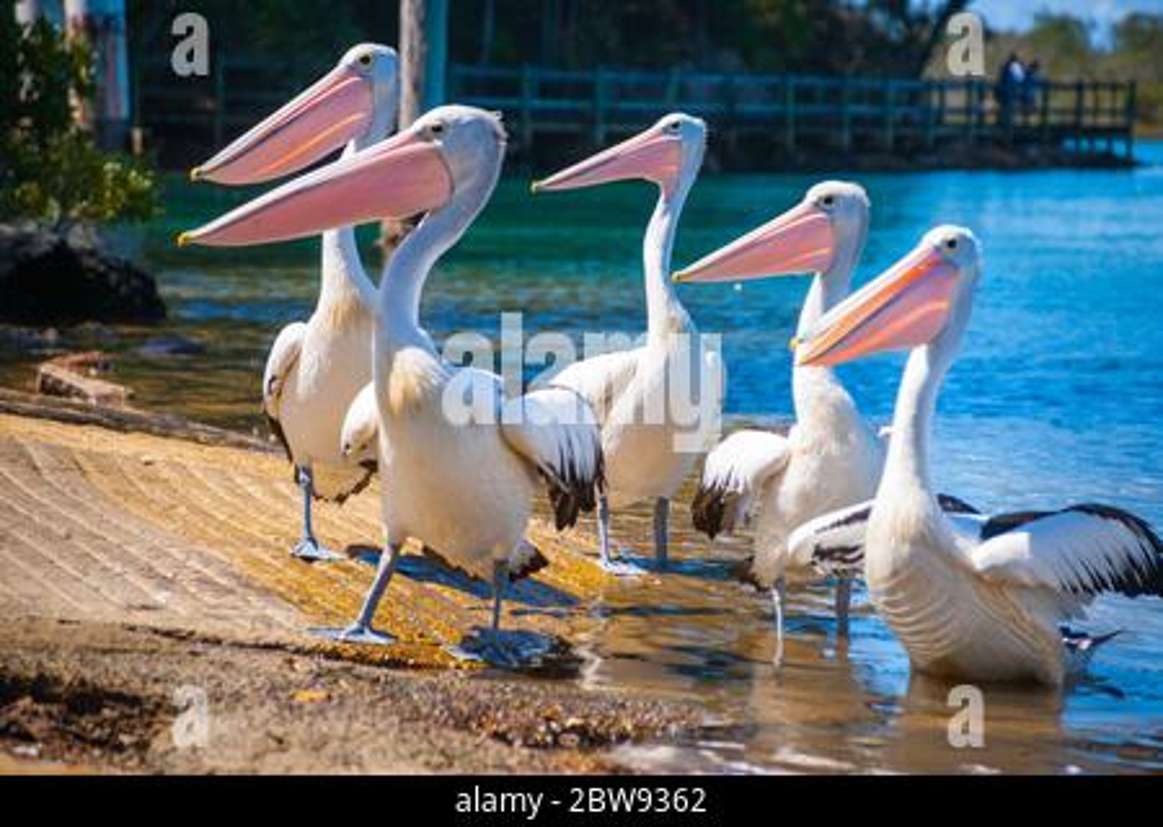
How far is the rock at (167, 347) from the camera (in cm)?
1211.7
